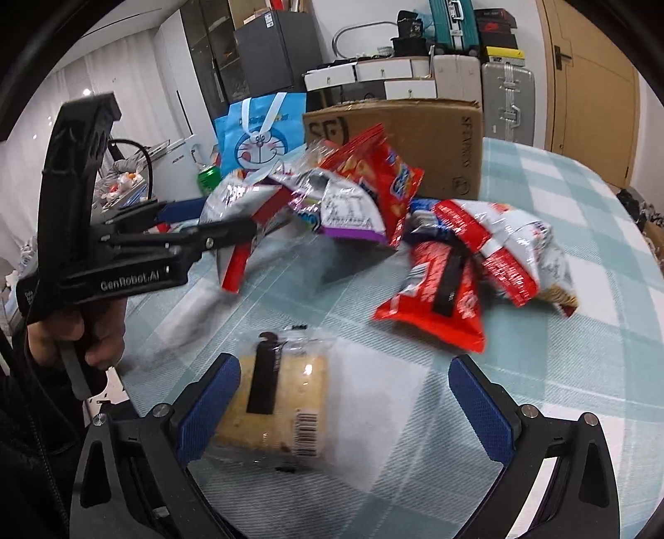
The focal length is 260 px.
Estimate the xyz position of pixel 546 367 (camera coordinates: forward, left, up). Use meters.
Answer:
(0.124, -0.136, -0.055)

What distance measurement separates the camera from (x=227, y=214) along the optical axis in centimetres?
17.3

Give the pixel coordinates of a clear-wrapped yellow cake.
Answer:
(278, 411)

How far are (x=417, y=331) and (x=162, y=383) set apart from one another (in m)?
0.215

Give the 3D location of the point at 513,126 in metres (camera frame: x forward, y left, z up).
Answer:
(1.384, -1.354, 1.274)

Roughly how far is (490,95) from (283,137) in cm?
180.4

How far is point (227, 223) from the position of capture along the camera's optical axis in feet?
0.542

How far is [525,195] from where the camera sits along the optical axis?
275mm

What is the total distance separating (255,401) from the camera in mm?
131

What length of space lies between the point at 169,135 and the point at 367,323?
4600 mm

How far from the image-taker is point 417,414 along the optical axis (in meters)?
0.129

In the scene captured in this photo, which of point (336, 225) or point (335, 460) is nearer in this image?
point (335, 460)

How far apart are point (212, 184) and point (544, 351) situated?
2.544 ft

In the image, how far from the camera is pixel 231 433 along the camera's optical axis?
11.7 cm

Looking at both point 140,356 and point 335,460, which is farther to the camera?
point 140,356

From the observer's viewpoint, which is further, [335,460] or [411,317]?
[411,317]

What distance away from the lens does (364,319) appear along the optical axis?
0.604ft

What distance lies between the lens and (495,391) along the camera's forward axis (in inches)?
2.86
